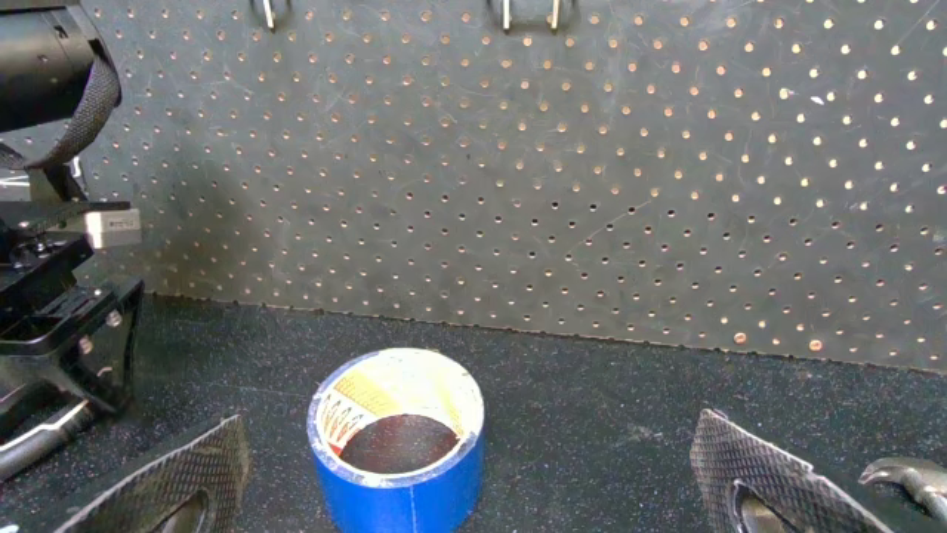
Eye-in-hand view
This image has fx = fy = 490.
> Which horizontal and vertical shift centers the end effector on the blue tape at (400, 504)?
Left by 3.2 cm and down by 11.3 cm.
> Which horizontal and vertical shift centers the end effector on the hammer?
Right by 22.7 cm and down by 13.4 cm.
> Report the distance the blue tape at (400, 504) lies ahead of the fingertips along the gripper's heading.
Roughly 6.2 cm.
> What side-to-side motion aligns the claw with the tape roll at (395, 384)?
Left by 4.6 cm.
